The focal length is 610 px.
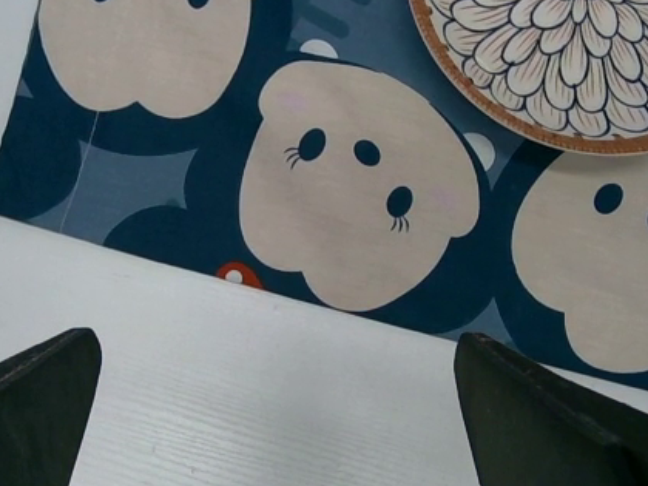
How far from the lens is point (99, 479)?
321mm

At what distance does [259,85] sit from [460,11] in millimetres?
116

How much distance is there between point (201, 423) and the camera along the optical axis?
325 millimetres

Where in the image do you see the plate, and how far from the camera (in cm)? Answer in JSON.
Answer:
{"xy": [591, 10], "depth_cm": 34.0}

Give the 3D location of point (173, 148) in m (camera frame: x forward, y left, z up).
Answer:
(0.336, 0.084, 0.052)

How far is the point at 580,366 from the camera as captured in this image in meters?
0.328

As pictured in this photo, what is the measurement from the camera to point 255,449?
1.063 ft

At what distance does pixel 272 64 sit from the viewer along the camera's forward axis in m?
0.340

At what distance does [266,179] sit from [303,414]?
0.130 m

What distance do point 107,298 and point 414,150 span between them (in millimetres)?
189

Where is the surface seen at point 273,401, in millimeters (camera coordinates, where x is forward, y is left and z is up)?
(326, 28, -87)

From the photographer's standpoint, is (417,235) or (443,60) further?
(417,235)

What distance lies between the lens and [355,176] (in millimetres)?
336

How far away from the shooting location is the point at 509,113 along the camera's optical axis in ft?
1.041

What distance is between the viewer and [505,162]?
33.8 centimetres

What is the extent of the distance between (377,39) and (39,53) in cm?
19.2
